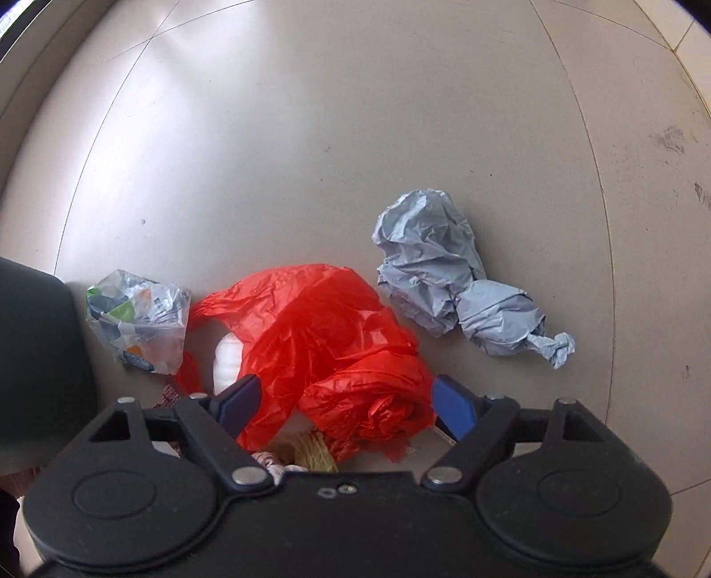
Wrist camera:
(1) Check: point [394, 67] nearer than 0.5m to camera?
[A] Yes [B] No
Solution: [A]
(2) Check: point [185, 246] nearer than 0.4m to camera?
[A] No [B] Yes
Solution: [B]
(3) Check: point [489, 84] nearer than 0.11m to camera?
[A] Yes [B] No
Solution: [B]
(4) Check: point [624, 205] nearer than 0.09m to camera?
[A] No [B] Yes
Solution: [A]
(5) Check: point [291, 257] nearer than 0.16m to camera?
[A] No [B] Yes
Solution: [A]
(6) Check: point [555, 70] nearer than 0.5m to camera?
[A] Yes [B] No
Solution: [A]
